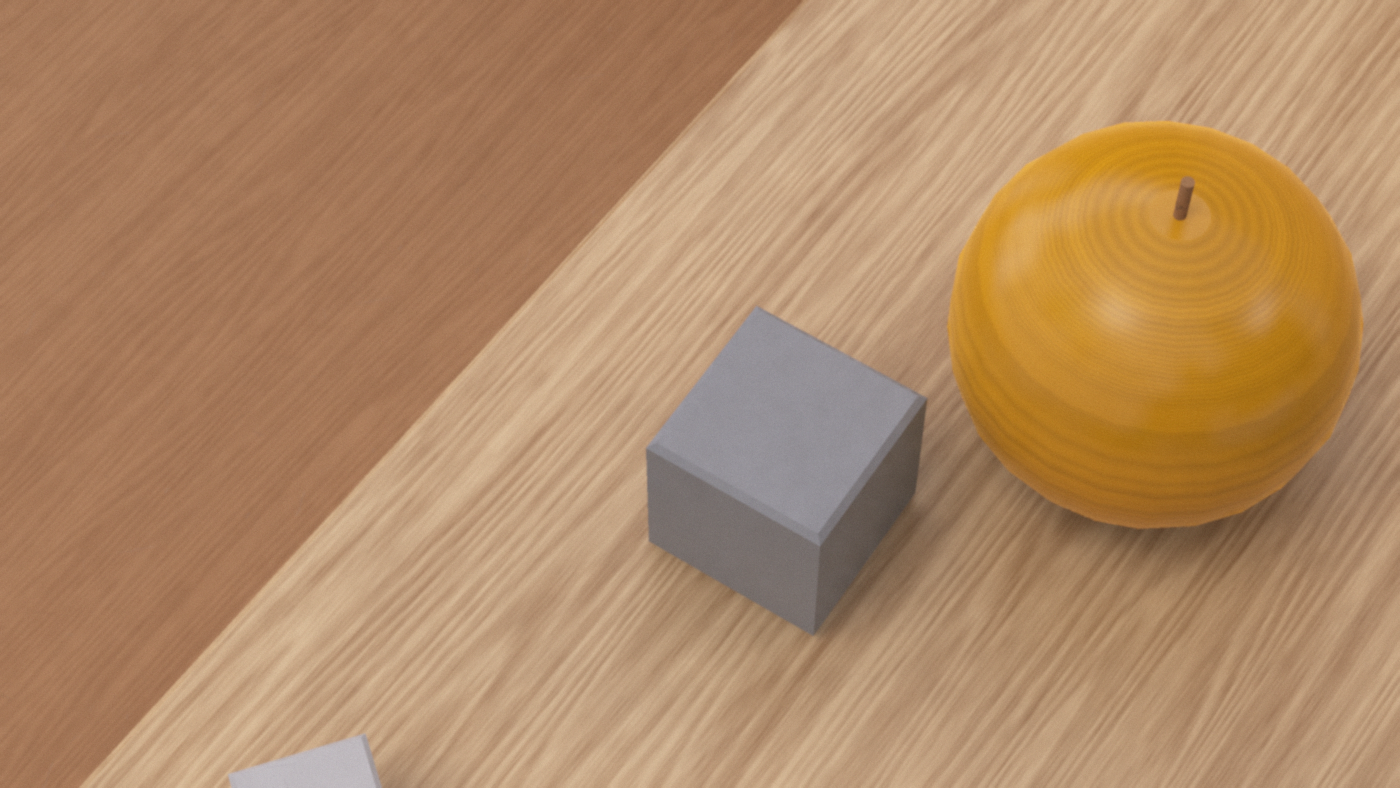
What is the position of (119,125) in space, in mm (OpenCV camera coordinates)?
(-312, -144, 1538)

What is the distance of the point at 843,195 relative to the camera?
61.7 cm

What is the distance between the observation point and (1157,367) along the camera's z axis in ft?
1.698

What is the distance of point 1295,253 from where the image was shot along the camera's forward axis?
1.725 feet

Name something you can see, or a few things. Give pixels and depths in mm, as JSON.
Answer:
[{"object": "cube", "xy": [784, 469], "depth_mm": 535}]

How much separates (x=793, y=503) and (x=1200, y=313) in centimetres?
8.2

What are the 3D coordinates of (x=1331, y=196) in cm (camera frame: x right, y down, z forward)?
(13.6, -4.3, 61.7)

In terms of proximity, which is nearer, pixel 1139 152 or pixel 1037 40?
pixel 1139 152

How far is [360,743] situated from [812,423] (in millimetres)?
103

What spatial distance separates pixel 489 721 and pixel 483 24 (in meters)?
1.062

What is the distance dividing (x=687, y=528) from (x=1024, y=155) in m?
0.127

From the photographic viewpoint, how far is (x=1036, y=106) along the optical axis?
24.80 inches

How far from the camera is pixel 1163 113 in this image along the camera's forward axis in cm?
62.9

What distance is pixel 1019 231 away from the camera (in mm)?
534

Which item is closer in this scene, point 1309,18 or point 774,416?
point 774,416

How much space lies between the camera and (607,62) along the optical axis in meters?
1.561

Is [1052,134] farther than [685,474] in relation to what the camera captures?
Yes

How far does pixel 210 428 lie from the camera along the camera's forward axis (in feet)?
4.711
